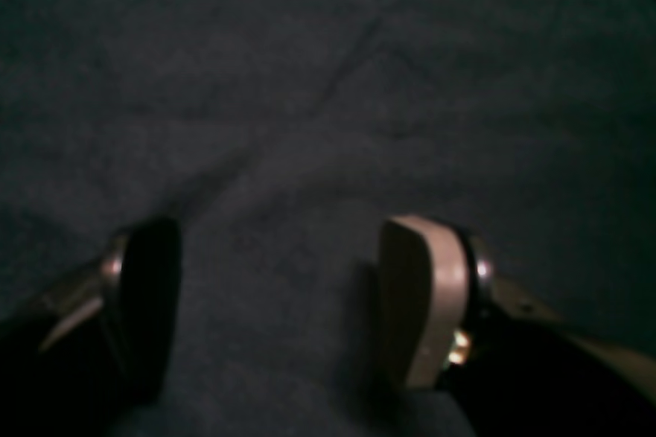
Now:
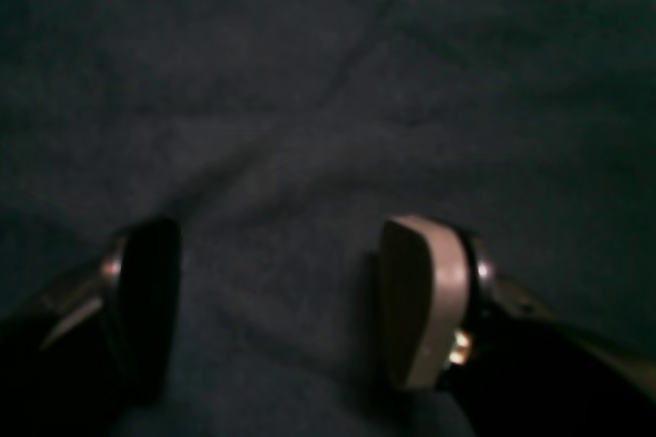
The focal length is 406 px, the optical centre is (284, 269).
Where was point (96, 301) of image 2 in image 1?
on the gripper
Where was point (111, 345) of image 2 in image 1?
on the gripper
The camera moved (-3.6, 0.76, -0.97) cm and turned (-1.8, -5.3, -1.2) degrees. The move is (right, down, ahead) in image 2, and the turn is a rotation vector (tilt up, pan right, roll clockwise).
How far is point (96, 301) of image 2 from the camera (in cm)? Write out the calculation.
In image 1: it moves with the camera, so can't triangulate
Depth ~ 7.9 cm
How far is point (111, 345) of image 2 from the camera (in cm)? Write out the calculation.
In image 1: it moves with the camera, so can't triangulate
Depth ~ 8.2 cm
